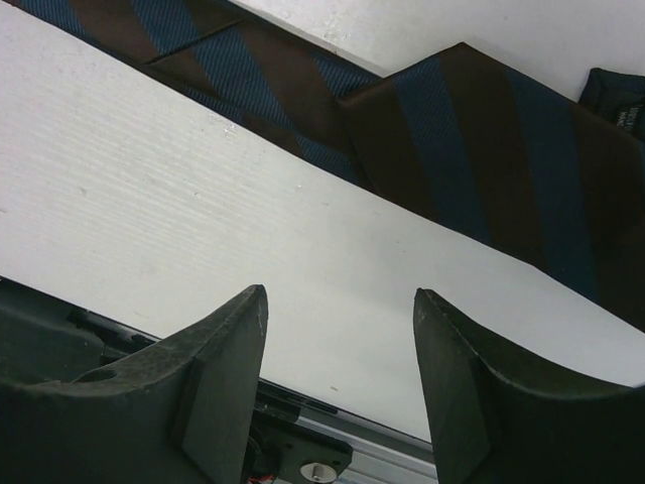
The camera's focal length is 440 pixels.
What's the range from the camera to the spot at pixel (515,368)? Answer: about 7.7 cm
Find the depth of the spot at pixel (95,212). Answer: about 24.4 cm
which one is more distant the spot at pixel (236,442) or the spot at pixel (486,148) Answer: the spot at pixel (486,148)
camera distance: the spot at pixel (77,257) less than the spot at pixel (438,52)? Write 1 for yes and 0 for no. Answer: 0
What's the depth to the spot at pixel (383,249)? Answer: about 22.5 cm
